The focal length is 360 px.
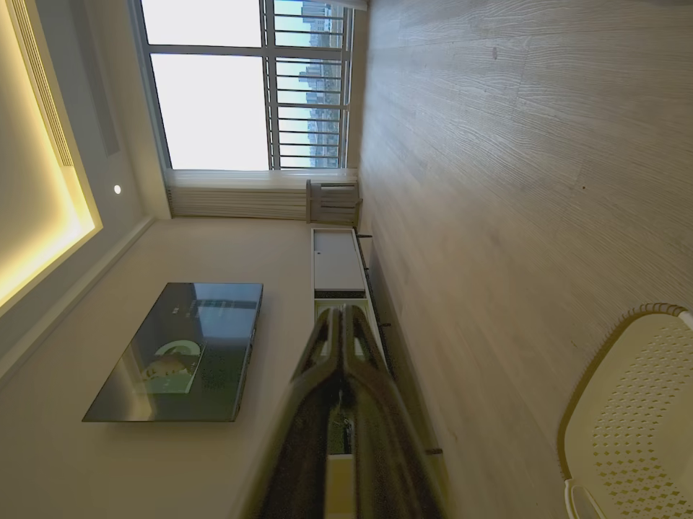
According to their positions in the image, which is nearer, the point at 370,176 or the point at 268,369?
the point at 268,369

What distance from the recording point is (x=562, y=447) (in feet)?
1.552

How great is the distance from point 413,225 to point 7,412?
2.412 metres

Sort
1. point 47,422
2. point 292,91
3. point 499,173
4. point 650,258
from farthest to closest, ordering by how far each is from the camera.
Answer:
point 292,91, point 47,422, point 499,173, point 650,258

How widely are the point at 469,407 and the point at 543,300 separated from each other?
21.86 inches

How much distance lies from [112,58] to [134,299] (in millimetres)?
2599

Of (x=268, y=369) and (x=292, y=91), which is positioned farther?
(x=292, y=91)

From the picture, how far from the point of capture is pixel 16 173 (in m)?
2.557

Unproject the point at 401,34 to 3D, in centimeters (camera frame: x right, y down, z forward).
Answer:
(30.9, -125.7, 198.0)

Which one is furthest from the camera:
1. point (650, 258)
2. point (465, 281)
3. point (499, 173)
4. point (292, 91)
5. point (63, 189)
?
point (292, 91)

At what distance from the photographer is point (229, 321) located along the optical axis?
2340 millimetres

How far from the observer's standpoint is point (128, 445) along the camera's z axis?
169.6 cm

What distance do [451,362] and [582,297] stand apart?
0.731 meters

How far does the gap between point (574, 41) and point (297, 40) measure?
366.4 centimetres

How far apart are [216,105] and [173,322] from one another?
2808 millimetres

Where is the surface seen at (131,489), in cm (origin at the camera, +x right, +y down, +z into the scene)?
(-94.8, 101.7, 152.6)

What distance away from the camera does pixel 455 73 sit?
49.38 inches

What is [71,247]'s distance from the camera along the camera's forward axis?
2822 mm

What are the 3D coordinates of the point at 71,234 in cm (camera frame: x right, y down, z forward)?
(-239.7, -21.6, 301.5)

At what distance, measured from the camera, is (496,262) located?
99.2cm

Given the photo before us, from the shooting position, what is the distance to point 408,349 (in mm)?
1947

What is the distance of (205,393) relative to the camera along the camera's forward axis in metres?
1.846

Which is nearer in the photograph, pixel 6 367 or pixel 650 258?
pixel 650 258
